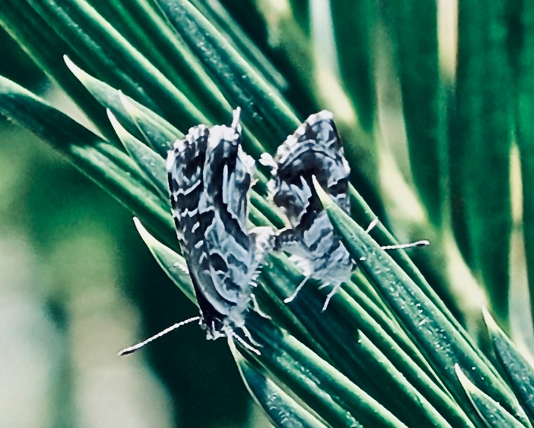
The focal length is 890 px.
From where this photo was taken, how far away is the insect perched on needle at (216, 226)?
approximately 57 mm
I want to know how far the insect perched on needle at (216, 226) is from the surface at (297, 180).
approximately 8 mm
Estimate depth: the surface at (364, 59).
approximately 64 mm
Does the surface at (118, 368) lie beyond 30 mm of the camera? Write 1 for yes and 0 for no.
1
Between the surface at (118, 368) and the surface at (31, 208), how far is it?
approximately 13 mm
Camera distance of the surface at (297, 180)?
approximately 62 mm
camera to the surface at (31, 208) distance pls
approximately 62 mm
